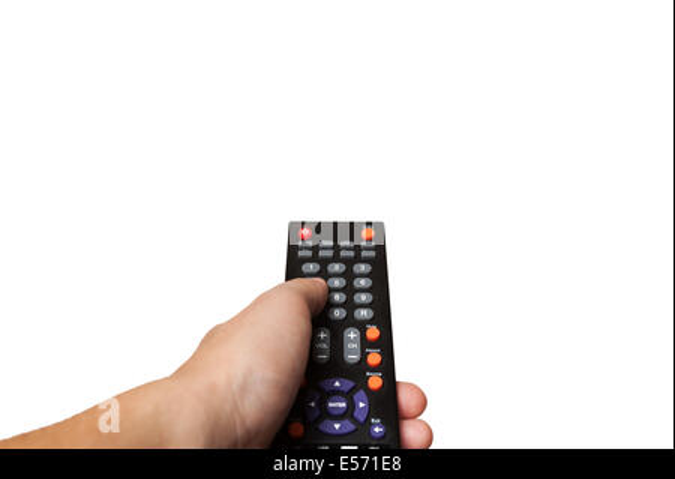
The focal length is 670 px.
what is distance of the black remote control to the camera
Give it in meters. 0.318 m.
